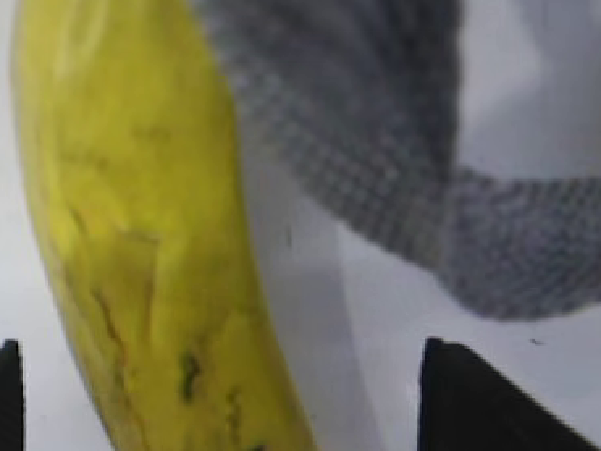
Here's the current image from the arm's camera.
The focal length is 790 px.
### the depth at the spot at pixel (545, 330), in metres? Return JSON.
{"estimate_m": 0.191}

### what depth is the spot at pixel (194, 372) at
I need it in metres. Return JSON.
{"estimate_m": 0.125}

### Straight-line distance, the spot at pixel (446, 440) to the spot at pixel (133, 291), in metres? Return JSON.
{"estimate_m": 0.050}

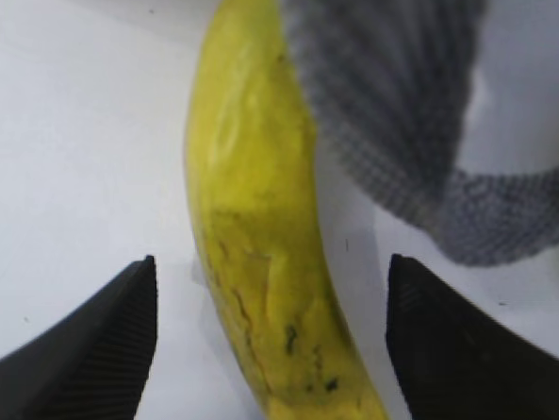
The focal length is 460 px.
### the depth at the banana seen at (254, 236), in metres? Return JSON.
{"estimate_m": 0.115}

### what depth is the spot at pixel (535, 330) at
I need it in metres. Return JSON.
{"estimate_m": 0.184}

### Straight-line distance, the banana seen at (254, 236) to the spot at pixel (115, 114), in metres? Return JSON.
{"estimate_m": 0.065}

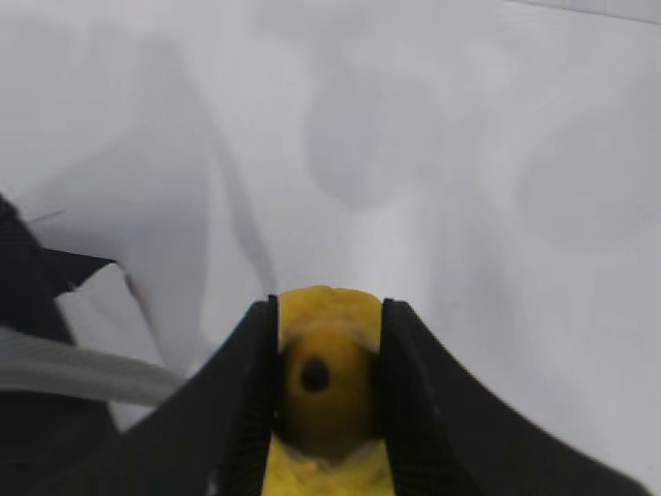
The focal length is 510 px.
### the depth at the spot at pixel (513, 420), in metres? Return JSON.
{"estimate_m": 0.073}

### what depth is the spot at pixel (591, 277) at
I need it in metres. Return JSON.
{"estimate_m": 0.321}

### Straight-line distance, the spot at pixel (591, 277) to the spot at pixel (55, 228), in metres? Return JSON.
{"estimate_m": 0.364}

